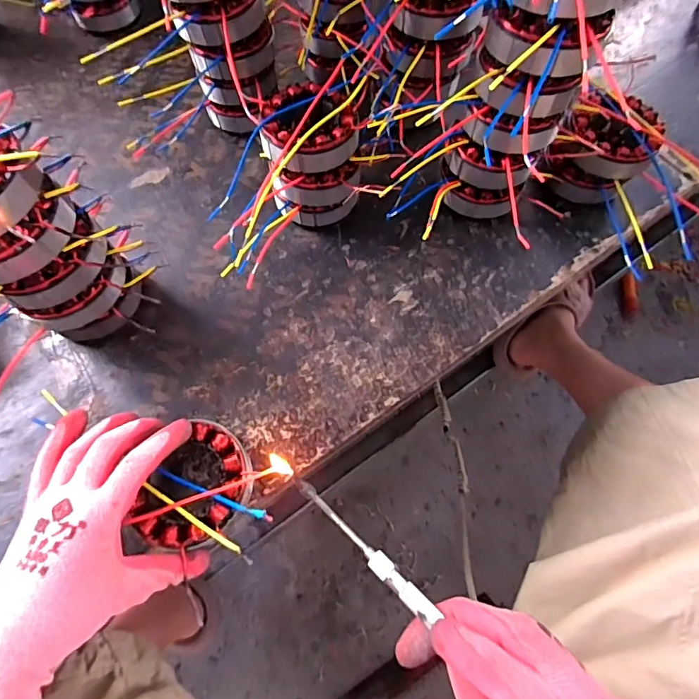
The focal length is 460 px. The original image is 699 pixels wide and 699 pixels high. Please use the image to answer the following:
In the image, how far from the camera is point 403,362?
41.5 centimetres

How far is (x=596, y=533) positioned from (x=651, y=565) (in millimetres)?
110

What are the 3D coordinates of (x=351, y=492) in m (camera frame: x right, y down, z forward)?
(0.003, 0.257, 0.914)

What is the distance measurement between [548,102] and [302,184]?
0.212 meters

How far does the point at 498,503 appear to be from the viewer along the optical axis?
0.898 meters

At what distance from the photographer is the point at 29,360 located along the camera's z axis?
0.412 m

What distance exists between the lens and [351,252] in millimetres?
457

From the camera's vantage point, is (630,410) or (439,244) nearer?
(439,244)

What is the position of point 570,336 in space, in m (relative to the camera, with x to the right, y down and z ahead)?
(0.344, -0.028, 0.727)

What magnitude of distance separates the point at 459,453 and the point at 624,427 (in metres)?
0.202

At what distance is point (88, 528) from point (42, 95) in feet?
1.786

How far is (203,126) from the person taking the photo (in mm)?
520

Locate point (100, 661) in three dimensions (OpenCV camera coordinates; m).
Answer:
(-0.223, 0.272, 0.452)

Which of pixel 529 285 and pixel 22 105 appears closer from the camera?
pixel 529 285

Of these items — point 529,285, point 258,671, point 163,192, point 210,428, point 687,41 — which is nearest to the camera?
point 210,428

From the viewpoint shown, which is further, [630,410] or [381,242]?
[630,410]

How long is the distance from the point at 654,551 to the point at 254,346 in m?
0.406

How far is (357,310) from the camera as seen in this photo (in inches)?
17.08

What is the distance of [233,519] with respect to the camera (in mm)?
338

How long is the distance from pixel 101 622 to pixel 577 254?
0.475 m

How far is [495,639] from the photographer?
0.957 ft

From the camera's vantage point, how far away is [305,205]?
0.425 m

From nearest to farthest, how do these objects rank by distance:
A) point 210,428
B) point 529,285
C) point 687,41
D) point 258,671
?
point 210,428
point 529,285
point 687,41
point 258,671
